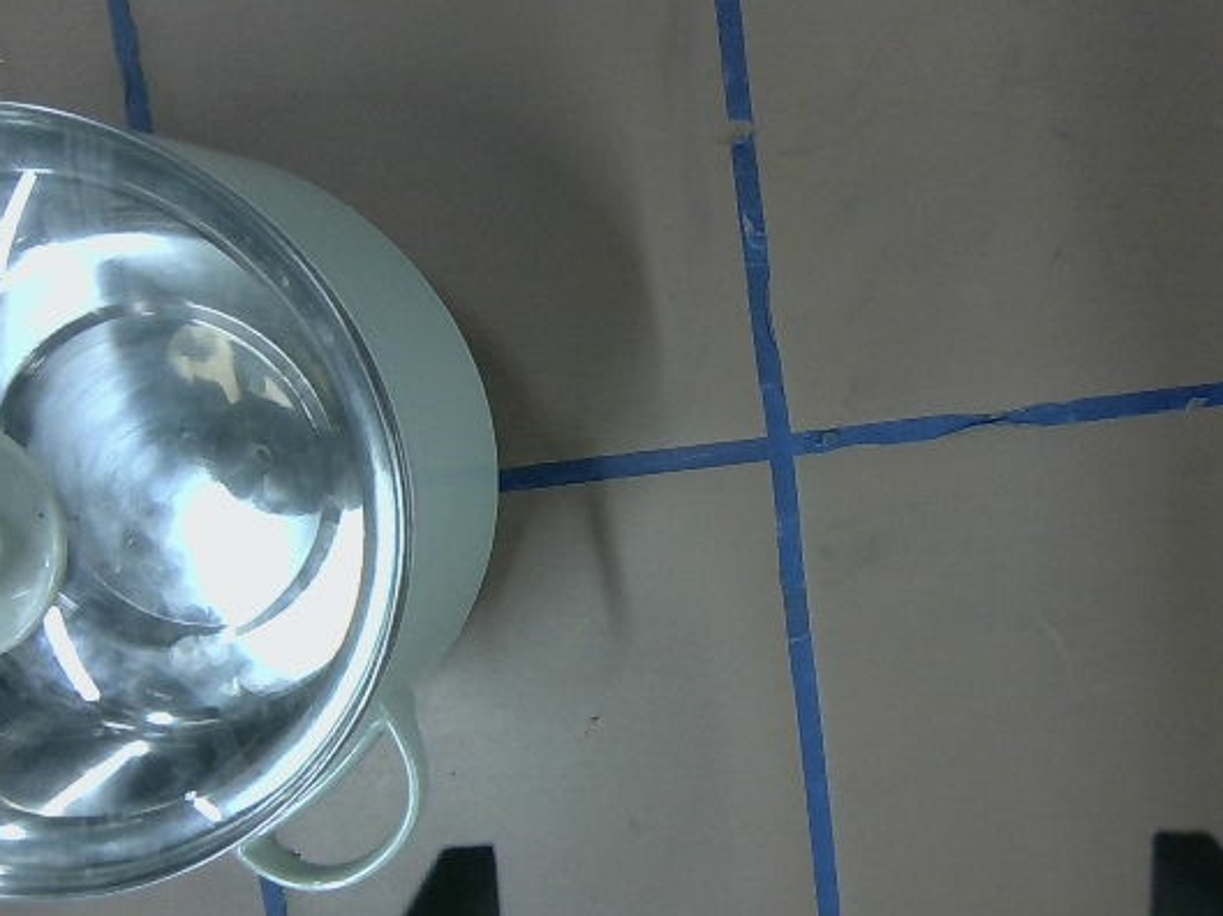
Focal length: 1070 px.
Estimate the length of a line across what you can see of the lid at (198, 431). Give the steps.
Real size ≈ 21.6 cm
Opposite edges: (198, 172), (198, 861)
Apparent size = 861 − 172 = 689 px
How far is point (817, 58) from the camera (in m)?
0.431
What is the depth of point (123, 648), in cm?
39.9
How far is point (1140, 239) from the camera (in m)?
0.442
